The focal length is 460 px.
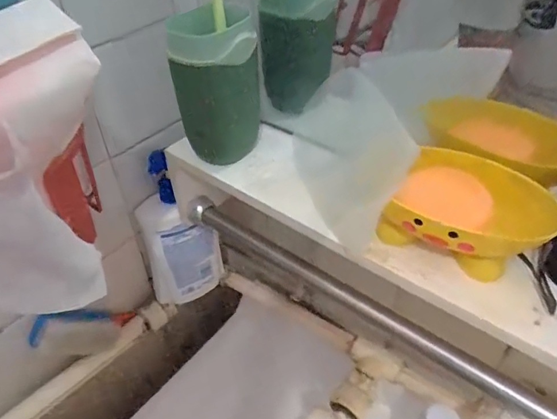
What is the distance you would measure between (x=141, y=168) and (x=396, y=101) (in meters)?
0.27

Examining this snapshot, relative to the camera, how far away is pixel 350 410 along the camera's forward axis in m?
0.46

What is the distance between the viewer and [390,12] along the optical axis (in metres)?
0.56

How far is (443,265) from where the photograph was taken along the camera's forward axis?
314 mm

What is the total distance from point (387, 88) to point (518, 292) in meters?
0.19

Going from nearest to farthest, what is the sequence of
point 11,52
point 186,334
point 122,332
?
1. point 11,52
2. point 122,332
3. point 186,334

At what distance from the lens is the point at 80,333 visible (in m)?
0.48

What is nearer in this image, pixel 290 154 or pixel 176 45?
pixel 176 45

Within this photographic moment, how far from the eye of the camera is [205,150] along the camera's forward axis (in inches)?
16.26

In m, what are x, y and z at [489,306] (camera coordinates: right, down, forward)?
(0.132, 0.061, 0.290)

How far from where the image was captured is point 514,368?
41.9 centimetres

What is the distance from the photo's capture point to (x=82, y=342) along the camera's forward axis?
19.27 inches

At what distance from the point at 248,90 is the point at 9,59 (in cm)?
20.3

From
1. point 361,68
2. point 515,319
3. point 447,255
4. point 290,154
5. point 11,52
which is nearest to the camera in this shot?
point 11,52

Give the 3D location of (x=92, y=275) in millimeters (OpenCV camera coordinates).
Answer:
(-125, 44, 305)

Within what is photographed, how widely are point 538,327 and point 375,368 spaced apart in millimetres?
239

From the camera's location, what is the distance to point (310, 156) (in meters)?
0.41

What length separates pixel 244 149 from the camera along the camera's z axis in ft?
1.40

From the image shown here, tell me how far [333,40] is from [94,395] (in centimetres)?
57.6

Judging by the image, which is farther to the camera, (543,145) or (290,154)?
(290,154)

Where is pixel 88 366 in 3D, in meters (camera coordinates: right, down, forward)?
(-0.209, 0.173, 0.502)

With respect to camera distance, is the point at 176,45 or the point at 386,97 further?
the point at 386,97

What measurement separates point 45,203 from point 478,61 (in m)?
0.32
